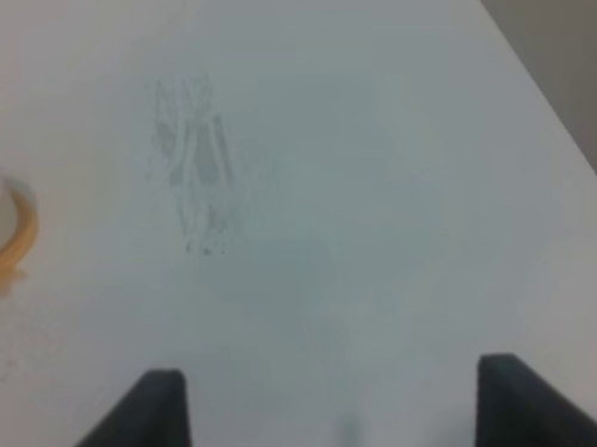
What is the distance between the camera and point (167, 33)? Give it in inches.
21.9 inches.
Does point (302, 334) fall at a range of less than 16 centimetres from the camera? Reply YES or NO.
NO.
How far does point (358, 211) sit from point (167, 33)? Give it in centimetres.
22.5 centimetres.
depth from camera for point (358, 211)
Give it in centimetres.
44.7 centimetres.
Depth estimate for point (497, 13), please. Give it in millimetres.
800 millimetres.
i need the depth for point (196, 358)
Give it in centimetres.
37.6 centimetres.
